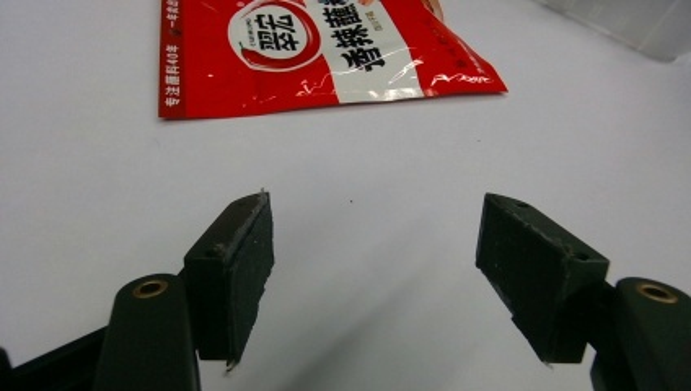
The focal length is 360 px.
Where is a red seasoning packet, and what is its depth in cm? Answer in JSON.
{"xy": [263, 56], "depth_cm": 23.6}
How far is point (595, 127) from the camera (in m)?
0.244
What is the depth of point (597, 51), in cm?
31.1
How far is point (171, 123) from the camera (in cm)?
19.4
